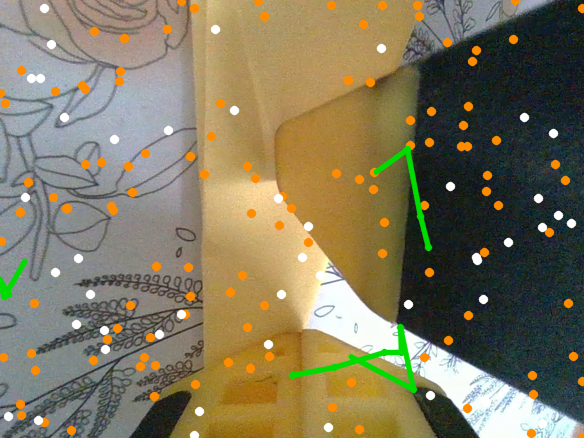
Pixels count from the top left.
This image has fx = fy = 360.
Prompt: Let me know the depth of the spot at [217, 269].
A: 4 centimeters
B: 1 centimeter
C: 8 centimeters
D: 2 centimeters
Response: C

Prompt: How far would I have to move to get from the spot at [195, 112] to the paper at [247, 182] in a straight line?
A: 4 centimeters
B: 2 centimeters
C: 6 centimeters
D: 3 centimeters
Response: B

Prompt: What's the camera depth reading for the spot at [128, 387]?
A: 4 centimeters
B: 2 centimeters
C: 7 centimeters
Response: C

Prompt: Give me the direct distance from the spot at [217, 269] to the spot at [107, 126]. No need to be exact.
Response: 4 centimeters

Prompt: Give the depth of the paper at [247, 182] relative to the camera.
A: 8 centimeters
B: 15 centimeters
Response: A

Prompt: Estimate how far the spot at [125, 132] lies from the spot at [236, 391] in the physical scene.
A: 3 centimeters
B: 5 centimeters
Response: B

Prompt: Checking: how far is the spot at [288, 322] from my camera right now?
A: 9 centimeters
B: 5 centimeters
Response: A

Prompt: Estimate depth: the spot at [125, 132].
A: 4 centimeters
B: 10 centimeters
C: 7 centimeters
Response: C

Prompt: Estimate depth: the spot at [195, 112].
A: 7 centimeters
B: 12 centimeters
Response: A

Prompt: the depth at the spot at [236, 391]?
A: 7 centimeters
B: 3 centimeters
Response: A

